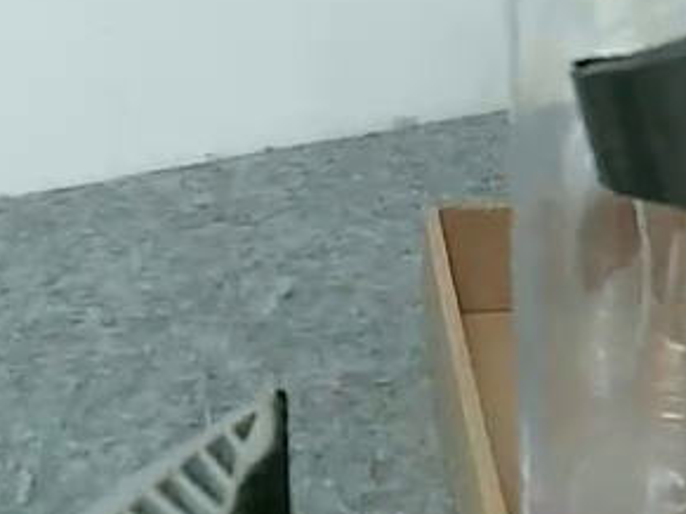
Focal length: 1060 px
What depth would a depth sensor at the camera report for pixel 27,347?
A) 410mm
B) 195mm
A) 410mm

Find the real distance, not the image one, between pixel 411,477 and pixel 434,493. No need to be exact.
10mm

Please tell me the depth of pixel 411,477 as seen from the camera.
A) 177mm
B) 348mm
B) 348mm

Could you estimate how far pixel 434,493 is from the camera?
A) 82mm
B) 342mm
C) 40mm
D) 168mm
B) 342mm

